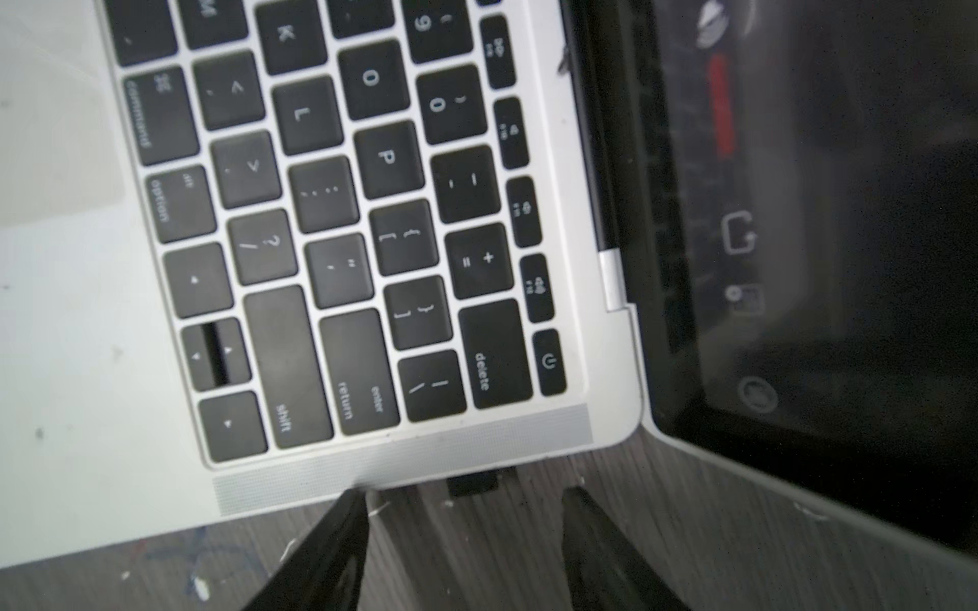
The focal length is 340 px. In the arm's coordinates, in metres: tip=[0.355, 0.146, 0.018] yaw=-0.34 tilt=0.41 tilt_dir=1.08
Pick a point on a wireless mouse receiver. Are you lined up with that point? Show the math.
Wireless mouse receiver: at (471, 483)
Going straight down, the gripper lands at: (472, 496)
Gap right in the image ≈ 0.000 m
Gap up in the image ≈ 0.004 m
Image right, in the arm's axes = (cos(yaw), sin(yaw)) = (cos(-0.34), sin(-0.34)) = (0.943, -0.333)
Image up, in the arm's axes = (-sin(yaw), cos(yaw)) = (0.333, 0.943)
Move = gap right · image right + gap up · image up = 0.000 · (0.943, -0.333) + 0.004 · (0.333, 0.943) = (0.001, 0.004) m
New position = tip + move = (0.355, 0.146) + (0.001, 0.004) = (0.356, 0.150) m
Distance to move = √(0.001² + 0.004²) = 0.004 m
Lined up (within 0.02 m)? 0.004 < 0.02, so yes
